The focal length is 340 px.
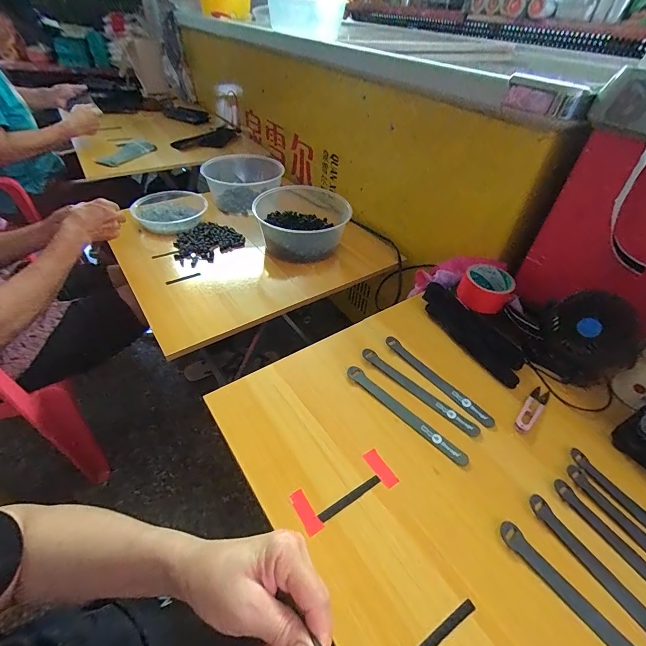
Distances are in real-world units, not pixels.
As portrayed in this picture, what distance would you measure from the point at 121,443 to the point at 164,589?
91.1 centimetres

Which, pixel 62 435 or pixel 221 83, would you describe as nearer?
pixel 62 435

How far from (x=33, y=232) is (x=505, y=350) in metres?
1.014

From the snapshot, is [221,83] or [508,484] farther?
[221,83]

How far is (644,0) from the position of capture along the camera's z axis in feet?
4.697

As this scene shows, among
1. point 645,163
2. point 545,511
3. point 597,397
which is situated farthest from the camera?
point 597,397

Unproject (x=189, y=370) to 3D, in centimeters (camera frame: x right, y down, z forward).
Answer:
(-47.6, 17.0, 123.0)

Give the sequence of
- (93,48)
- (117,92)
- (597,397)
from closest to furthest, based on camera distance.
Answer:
(597,397), (117,92), (93,48)

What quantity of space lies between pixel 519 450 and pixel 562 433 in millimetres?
75

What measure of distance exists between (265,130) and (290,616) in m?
1.548

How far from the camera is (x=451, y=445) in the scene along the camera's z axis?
0.452 meters

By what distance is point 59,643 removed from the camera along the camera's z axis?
1.228ft

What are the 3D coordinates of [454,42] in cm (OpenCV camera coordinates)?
(44.5, -94.8, 116.3)

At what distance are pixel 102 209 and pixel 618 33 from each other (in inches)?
87.47

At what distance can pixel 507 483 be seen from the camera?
0.418 m

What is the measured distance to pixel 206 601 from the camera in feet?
0.761

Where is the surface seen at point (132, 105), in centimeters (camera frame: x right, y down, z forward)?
(-91.6, -104.5, 165.1)

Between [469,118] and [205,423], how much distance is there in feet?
3.535

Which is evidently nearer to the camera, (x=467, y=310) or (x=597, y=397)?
(x=597, y=397)

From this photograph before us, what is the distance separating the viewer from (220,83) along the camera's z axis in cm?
179.6

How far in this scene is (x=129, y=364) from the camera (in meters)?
1.227

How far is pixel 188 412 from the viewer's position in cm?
113.0

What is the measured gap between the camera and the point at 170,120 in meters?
1.558
